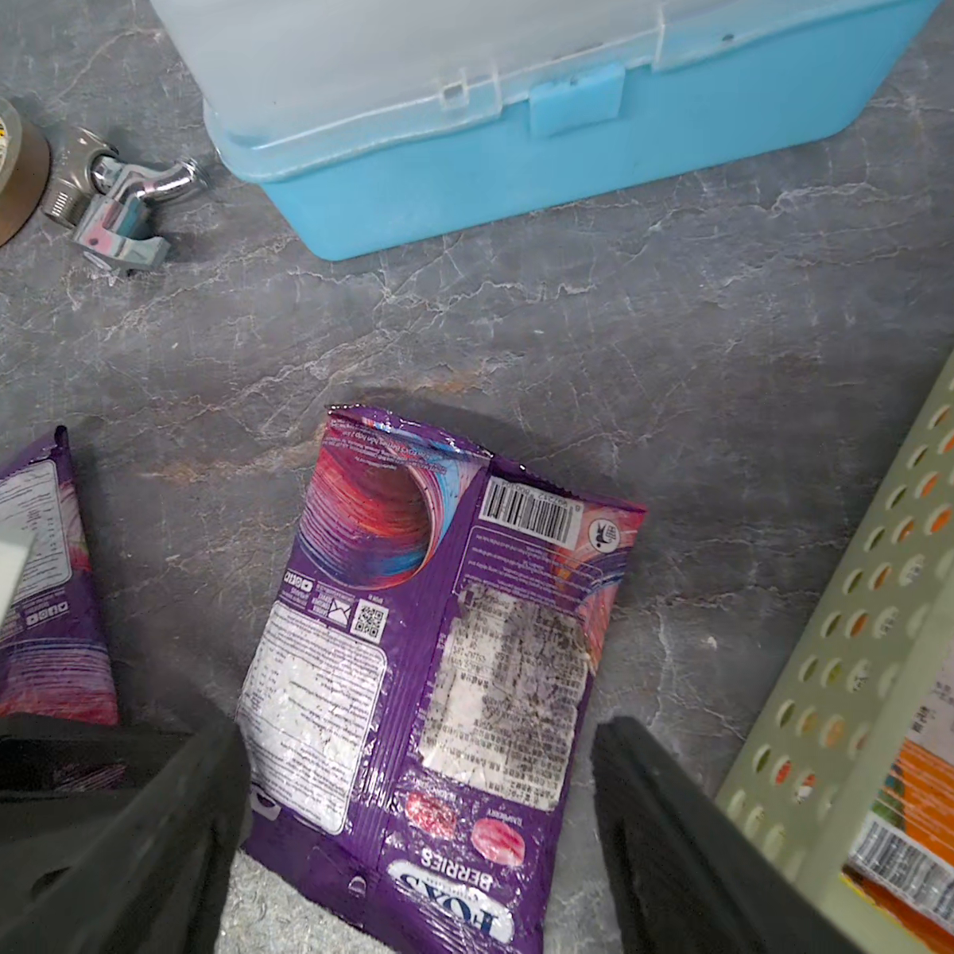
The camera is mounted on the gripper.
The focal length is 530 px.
the basket seen at (x=893, y=610) along-axis offset from the gripper tips ... 4 cm
the purple candy bag seen at (x=427, y=657) along-axis offset from the gripper tips ... 8 cm
the basket seen at (x=893, y=610) left or right of hand ... right
